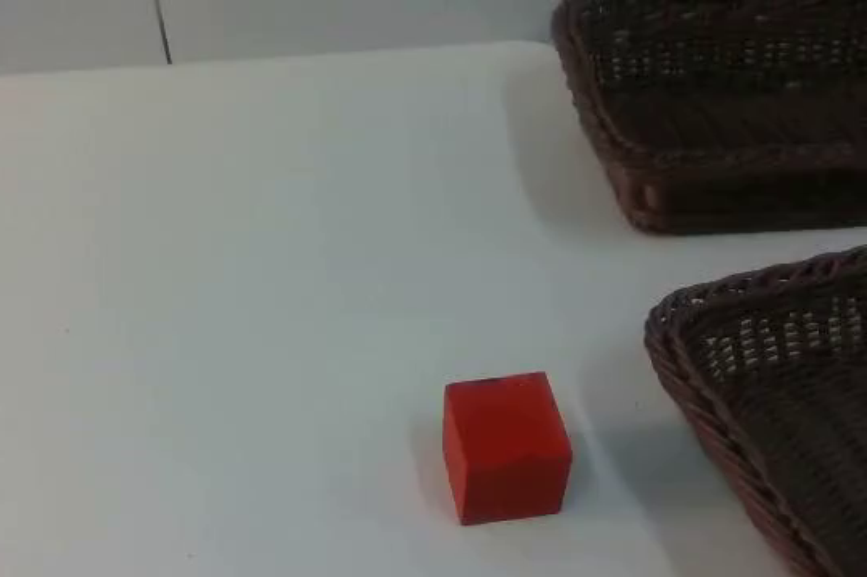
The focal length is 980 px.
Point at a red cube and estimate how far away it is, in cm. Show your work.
Pixel: (504, 434)
Edges: (498, 379), (516, 517)
Size in the image = sqrt((516 - 498)^2 + (517 - 379)^2) = 139 px
Real size: about 6.6 cm
Depth = focal length * real size / size in the image = 980 * 6.6 / 139 = 46.5 cm
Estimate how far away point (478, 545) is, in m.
0.461
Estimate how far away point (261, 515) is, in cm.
47.6
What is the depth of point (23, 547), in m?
0.468
